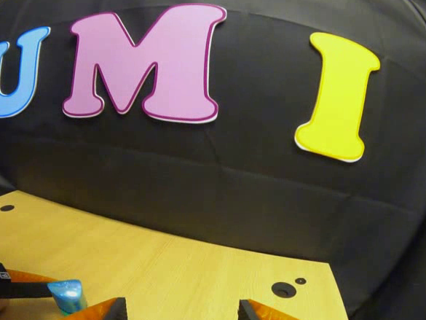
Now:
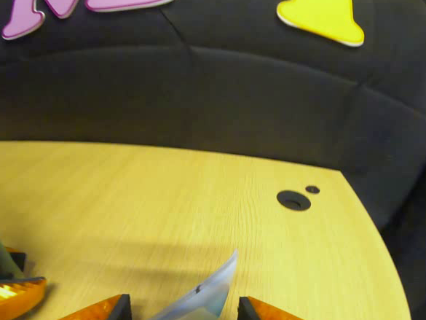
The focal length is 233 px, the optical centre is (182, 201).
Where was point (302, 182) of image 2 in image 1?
[293, 275]
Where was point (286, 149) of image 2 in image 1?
[285, 247]
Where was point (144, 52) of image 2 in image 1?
[185, 163]
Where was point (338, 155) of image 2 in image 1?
[328, 250]
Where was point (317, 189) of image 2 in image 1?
[304, 281]
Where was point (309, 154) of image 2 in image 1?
[304, 250]
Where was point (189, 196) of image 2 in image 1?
[205, 284]
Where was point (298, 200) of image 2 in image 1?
[287, 290]
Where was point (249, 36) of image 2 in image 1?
[268, 159]
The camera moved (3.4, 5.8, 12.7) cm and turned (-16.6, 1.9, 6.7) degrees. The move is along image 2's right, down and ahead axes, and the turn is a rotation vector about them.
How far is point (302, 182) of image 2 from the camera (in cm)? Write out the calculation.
Match in image 1: (293, 275)
Lens distortion: too large to triangulate
Estimated depth ≈ 38.3 cm
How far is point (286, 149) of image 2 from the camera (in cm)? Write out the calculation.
Match in image 1: (285, 247)
Lens distortion: too large to triangulate
Estimated depth ≈ 42.0 cm
